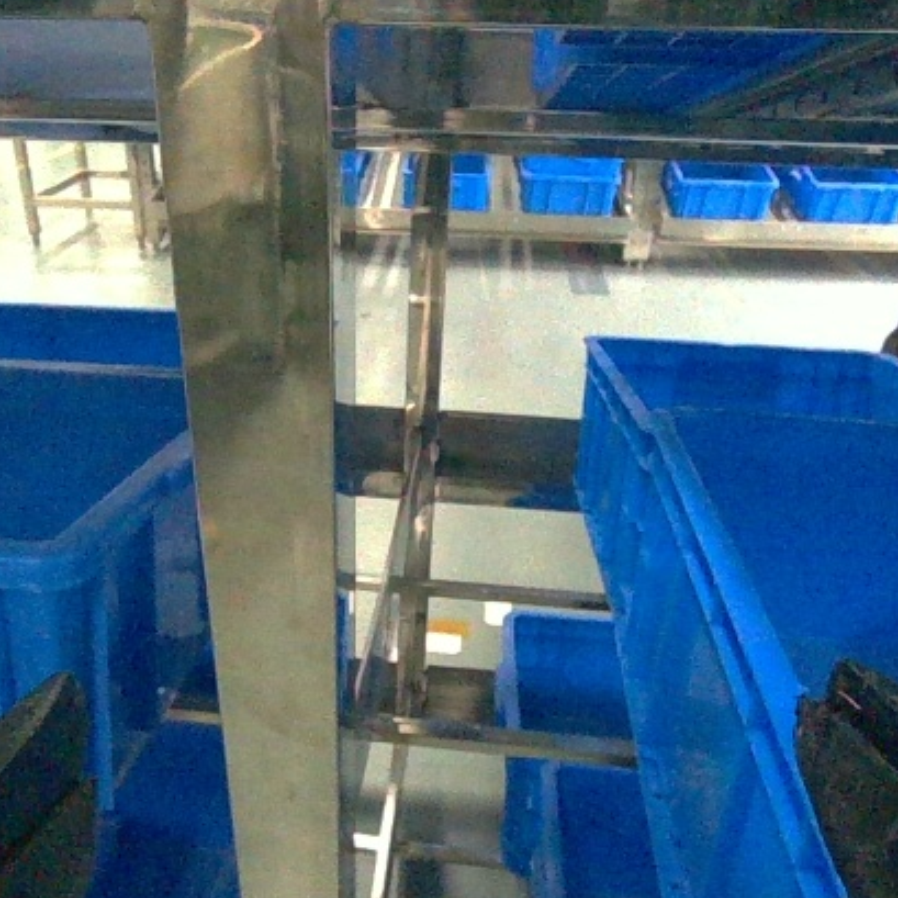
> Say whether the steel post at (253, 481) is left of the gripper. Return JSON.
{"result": true}
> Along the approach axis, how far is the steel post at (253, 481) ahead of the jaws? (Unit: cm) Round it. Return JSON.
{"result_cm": 12}
